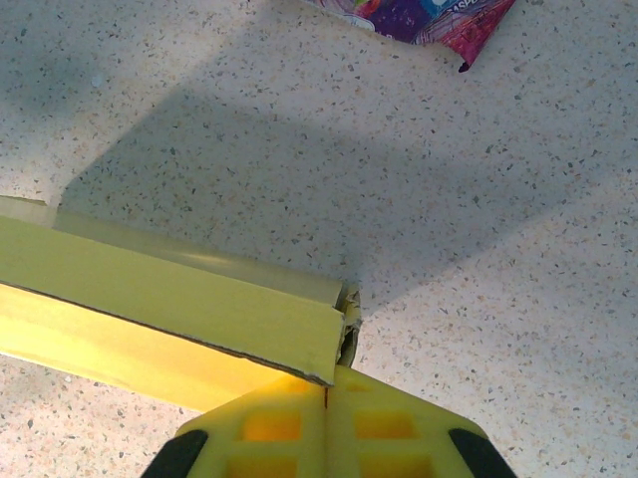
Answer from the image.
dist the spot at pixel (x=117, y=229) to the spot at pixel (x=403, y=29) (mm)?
Around 209 mm
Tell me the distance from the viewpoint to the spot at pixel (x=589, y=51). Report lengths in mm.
Around 232 mm
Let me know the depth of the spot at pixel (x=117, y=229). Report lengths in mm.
Around 238 mm
